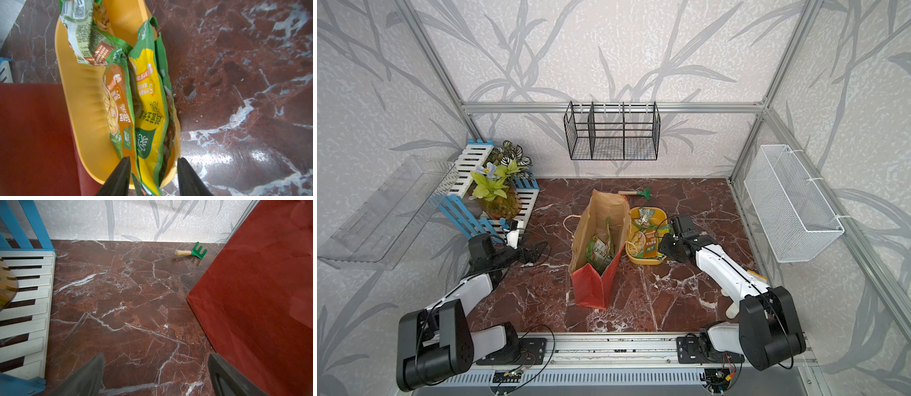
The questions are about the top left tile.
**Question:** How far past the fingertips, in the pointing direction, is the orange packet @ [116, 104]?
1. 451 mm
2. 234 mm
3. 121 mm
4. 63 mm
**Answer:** 4.

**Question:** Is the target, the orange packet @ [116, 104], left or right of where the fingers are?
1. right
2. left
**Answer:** 2.

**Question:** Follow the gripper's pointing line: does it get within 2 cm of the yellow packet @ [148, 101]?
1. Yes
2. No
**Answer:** 2.

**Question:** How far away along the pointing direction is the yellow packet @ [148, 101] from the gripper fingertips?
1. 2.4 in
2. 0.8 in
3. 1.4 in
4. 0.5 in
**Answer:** 3.

